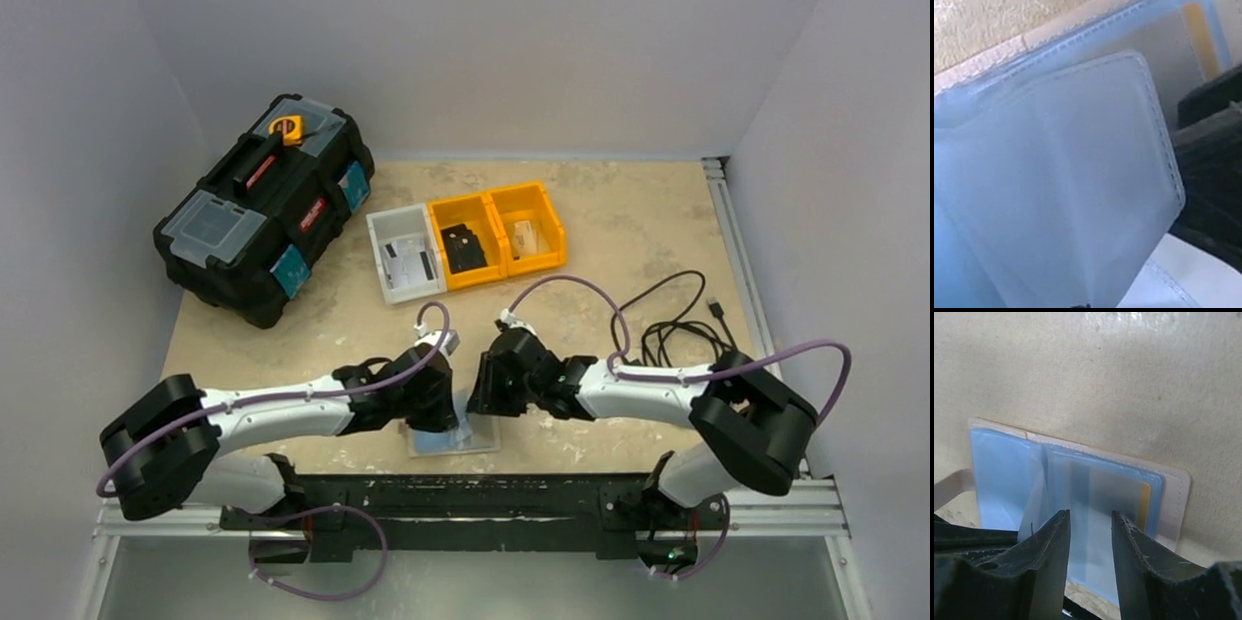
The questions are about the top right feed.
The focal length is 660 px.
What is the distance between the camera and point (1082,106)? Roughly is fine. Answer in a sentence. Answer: Measured from the camera, point (1082,106) is 14 centimetres away.
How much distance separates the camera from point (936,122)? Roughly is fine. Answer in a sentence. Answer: The estimated depth of point (936,122) from the camera is 15 centimetres.
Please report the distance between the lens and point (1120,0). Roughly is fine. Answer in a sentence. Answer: From the viewpoint of this photo, point (1120,0) is 16 centimetres away.
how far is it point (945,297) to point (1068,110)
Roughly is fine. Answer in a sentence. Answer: As the crow flies, point (945,297) to point (1068,110) is 5 centimetres.
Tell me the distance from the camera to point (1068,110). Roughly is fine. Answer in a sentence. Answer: In this image, the depth of point (1068,110) is roughly 14 centimetres.
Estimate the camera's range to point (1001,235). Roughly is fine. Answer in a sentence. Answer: Judging by eye, point (1001,235) is 15 centimetres from the camera.
